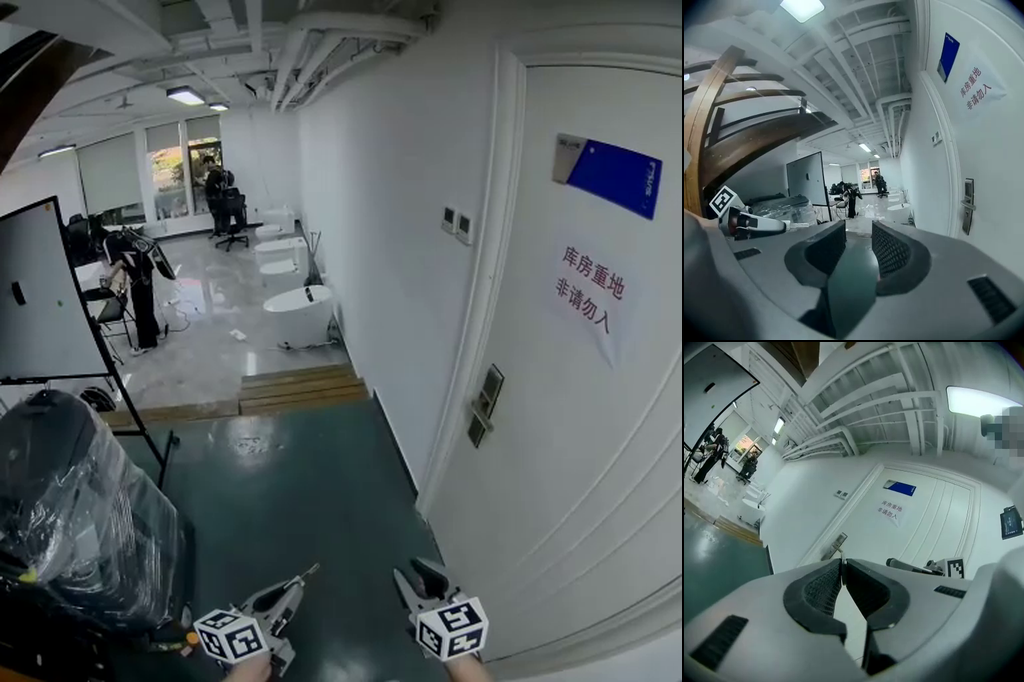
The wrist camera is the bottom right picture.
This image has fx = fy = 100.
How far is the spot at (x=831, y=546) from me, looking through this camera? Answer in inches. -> That's 35.0in.
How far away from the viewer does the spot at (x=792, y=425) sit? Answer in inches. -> Somewhere near 74.9in.
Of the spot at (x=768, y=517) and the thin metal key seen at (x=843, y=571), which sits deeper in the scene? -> The spot at (x=768, y=517) lies farther out.
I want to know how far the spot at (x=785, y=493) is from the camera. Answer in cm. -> Its depth is about 215.9cm.
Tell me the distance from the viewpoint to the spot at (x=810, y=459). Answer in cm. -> The spot at (x=810, y=459) sits about 259.8cm away.
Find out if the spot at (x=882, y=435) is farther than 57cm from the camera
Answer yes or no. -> Yes.
